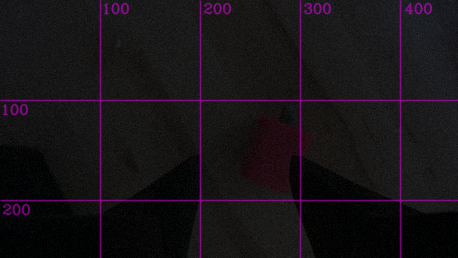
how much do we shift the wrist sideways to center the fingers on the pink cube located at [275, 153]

Right by 0.019 m.

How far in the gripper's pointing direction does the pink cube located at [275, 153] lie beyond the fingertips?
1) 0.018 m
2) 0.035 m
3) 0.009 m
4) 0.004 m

2)

